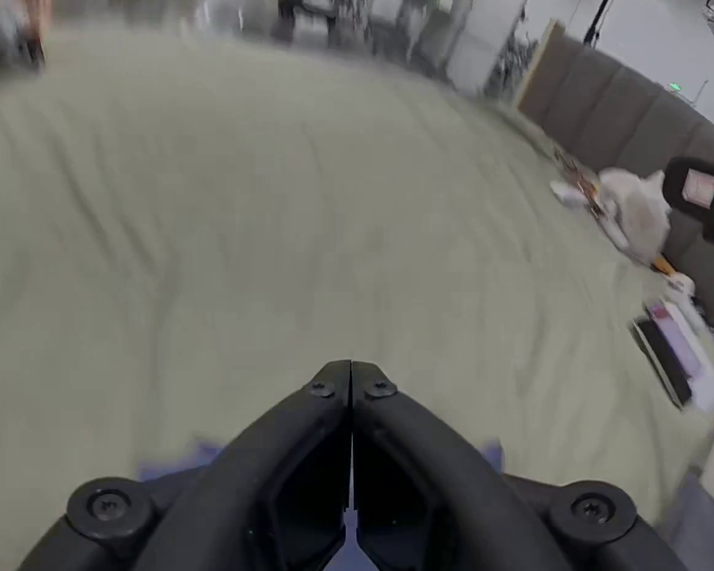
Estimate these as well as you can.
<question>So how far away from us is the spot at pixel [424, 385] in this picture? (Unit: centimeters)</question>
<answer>28.2 centimeters</answer>
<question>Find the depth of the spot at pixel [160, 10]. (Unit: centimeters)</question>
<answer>245.5 centimeters</answer>
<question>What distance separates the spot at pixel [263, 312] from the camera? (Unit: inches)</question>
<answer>10.9 inches</answer>
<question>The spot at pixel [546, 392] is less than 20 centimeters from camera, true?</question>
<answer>no</answer>
